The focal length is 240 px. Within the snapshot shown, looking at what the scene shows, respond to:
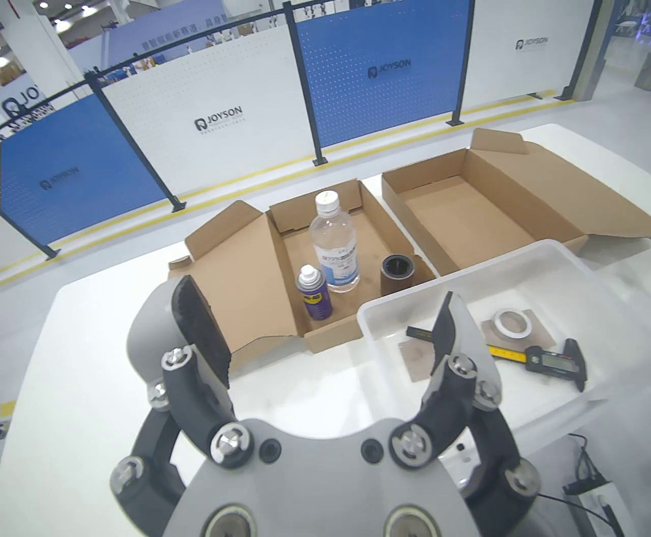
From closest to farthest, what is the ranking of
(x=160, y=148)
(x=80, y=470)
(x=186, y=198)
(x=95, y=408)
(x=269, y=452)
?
(x=269, y=452), (x=80, y=470), (x=95, y=408), (x=160, y=148), (x=186, y=198)

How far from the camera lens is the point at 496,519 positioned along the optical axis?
0.053 metres

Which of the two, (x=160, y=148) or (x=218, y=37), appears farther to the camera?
(x=160, y=148)

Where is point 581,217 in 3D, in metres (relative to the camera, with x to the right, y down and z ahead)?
(0.447, -0.104, 0.381)

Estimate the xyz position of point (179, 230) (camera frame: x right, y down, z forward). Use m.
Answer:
(-1.228, -0.421, 2.113)

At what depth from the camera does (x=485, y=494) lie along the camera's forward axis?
60mm

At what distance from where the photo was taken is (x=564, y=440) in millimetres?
255

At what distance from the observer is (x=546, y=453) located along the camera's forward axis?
252mm

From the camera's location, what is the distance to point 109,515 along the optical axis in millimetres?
293

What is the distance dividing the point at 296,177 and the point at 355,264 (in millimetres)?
2127

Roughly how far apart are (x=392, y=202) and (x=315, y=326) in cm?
31.5

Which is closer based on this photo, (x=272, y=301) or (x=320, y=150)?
(x=272, y=301)

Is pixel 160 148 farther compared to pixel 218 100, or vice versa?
pixel 160 148

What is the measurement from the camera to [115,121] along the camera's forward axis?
5.917 feet

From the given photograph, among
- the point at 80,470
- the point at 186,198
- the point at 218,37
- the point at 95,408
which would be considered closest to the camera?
the point at 80,470

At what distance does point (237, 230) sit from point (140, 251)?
2.037 m

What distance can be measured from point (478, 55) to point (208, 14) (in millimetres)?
2348

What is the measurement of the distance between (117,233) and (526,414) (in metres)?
3.037

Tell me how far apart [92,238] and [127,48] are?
1730 millimetres

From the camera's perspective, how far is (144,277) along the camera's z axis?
572 mm

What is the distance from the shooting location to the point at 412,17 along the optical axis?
1.726m

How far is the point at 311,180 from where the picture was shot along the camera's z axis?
2.236 meters

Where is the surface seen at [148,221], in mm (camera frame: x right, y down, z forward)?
(-1643, -543, 2281)
